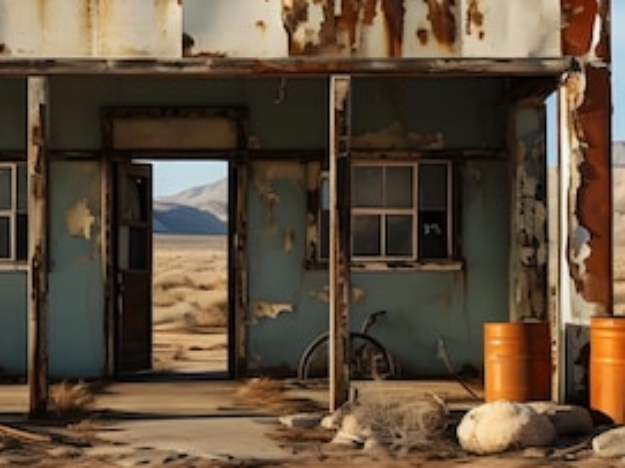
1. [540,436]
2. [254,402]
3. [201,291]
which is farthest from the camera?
[201,291]

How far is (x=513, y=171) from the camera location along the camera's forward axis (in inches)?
697

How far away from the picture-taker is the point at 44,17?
13.8m

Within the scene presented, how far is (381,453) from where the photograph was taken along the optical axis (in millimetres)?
12272

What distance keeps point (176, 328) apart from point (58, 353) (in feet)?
38.8

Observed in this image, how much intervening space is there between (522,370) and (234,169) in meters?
4.89

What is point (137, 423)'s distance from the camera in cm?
1373

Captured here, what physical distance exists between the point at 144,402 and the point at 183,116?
3603 mm

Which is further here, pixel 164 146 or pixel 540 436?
pixel 164 146

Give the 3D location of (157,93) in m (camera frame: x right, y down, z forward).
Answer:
(-1.66, -1.51, 17.50)

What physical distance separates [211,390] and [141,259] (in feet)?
8.32

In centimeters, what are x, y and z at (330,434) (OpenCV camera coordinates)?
(14, 160, 1319)

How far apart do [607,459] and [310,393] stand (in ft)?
15.4

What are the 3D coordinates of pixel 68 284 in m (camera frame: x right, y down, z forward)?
(-2.60, 0.54, 17.33)

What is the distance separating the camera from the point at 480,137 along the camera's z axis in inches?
703

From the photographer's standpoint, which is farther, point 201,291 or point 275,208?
point 201,291

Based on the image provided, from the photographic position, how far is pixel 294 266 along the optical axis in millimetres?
17645

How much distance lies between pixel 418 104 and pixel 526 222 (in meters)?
1.71

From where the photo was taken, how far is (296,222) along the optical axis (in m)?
17.7

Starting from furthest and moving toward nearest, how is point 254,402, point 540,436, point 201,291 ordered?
point 201,291 > point 254,402 > point 540,436

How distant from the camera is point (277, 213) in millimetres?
17654

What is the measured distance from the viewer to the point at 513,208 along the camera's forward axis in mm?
17715

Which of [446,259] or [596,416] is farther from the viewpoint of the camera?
[446,259]
